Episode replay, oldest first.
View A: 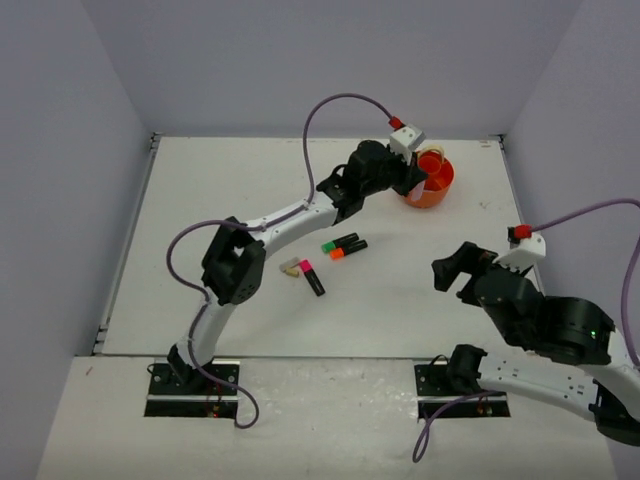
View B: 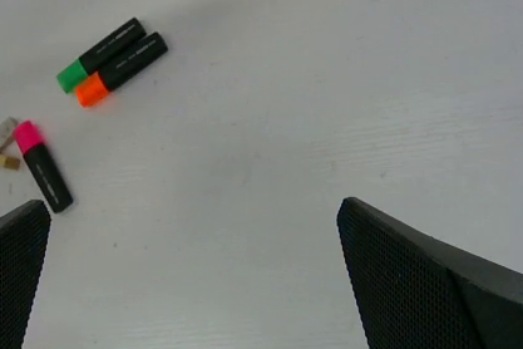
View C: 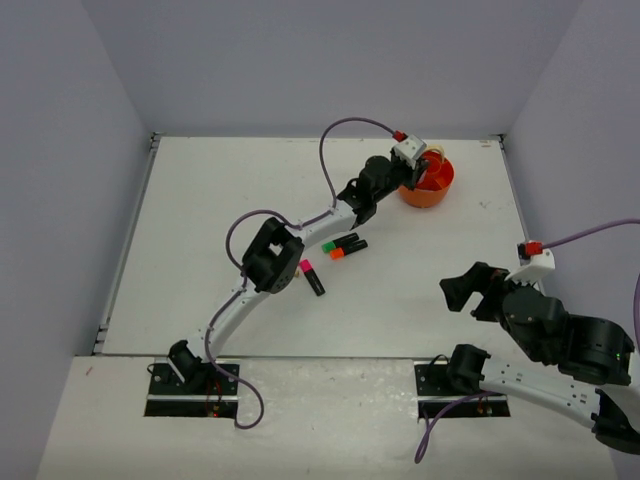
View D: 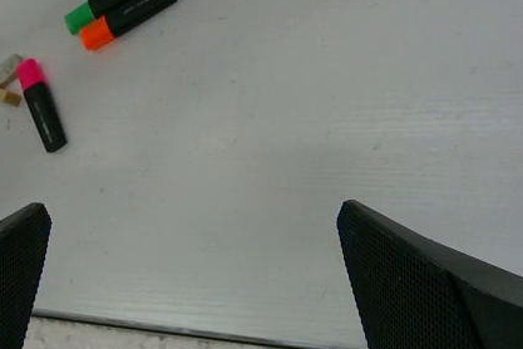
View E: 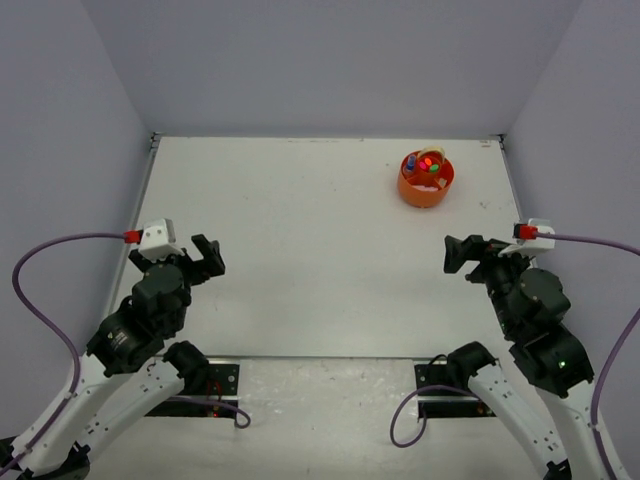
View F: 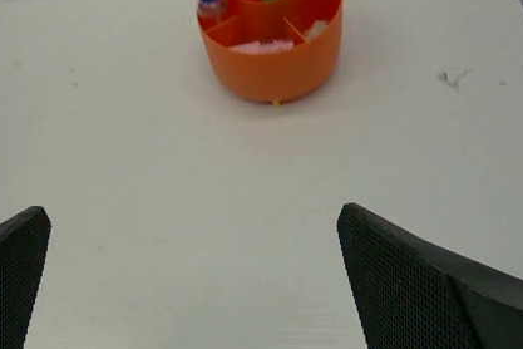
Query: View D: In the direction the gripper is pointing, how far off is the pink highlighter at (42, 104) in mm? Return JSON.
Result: {"result_mm": 268}
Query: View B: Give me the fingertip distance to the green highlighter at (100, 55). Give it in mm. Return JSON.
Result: {"result_mm": 379}
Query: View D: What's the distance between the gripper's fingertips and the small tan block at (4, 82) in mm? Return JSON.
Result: {"result_mm": 448}
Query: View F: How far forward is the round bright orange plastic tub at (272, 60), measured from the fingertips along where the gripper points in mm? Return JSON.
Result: {"result_mm": 281}
